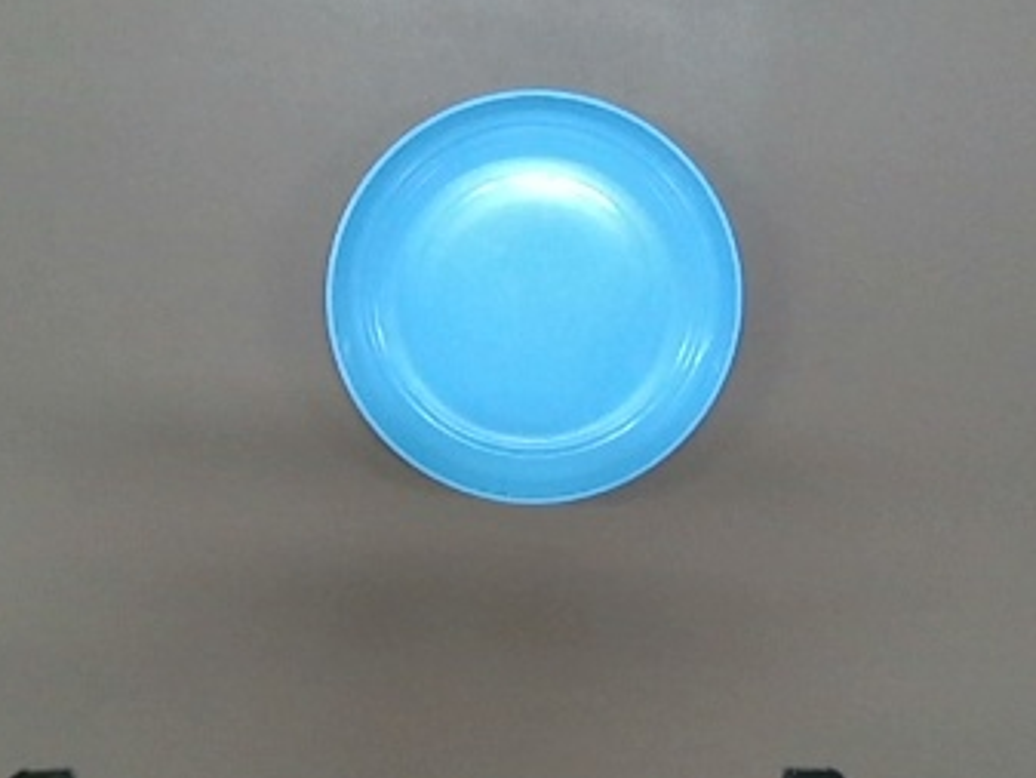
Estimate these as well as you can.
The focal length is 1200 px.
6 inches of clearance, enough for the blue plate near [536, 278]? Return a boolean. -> false
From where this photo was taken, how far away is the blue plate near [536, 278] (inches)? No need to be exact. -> 23 inches
